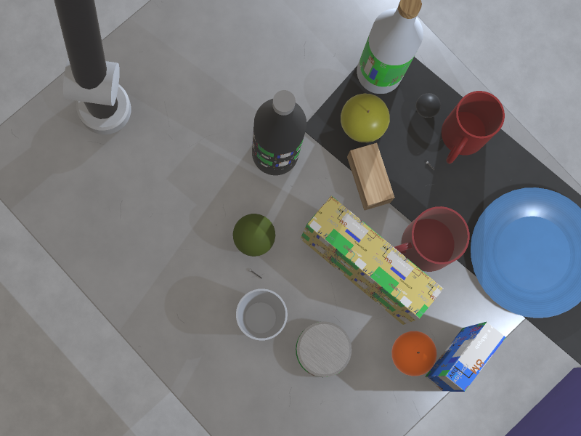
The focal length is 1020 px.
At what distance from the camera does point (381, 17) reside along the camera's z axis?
1484 mm

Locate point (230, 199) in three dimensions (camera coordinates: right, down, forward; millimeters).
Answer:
(-96, -30, 1637)

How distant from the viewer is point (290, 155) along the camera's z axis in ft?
5.010

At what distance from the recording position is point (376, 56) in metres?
1.523

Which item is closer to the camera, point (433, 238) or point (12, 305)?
point (433, 238)

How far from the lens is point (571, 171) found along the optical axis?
2591 mm

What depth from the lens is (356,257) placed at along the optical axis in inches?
58.39

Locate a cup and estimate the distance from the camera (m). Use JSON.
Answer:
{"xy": [261, 314], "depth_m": 1.606}

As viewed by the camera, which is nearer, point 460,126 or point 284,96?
point 284,96

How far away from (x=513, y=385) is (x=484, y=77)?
0.780m

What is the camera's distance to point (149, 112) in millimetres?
1654

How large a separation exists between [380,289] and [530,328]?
3.704 feet

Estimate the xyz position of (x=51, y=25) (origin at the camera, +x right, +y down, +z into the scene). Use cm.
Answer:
(-60.2, -48.5, 258.1)

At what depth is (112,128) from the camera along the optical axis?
5.300 ft

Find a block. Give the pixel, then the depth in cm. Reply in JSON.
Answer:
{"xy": [370, 176], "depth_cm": 160.5}

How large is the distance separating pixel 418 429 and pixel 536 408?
0.286 metres

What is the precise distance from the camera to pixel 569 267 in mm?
1641

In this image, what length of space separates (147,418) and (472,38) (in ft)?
4.113

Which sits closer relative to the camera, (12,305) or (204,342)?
(204,342)
